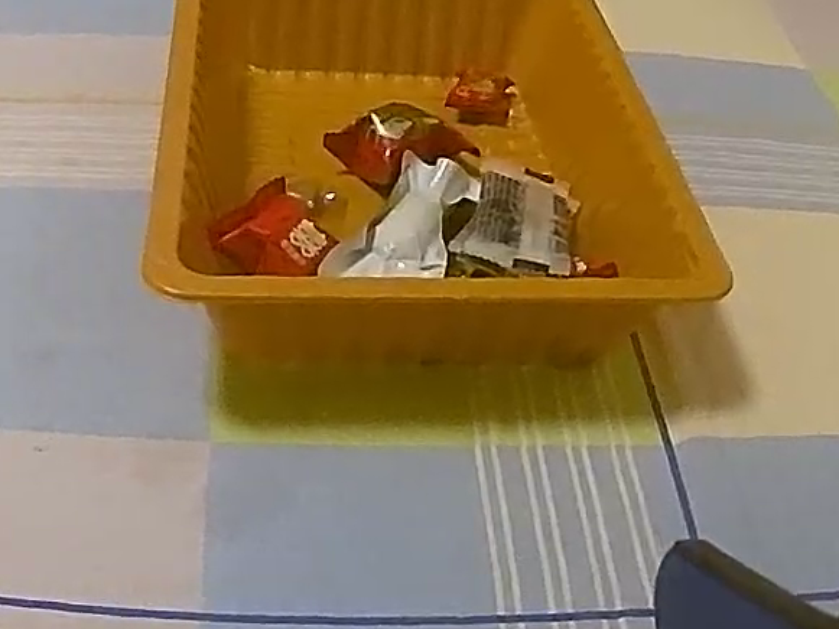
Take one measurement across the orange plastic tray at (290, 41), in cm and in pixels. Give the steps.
True span ≈ 21.4 cm
Edge pixels: (158, 148), (679, 169)
Span in the image = sqrt((679 - 158)^2 + (169 - 148)^2) = 521 px
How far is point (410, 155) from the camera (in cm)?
49.2
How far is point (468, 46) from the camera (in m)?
0.577
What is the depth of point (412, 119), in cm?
49.4
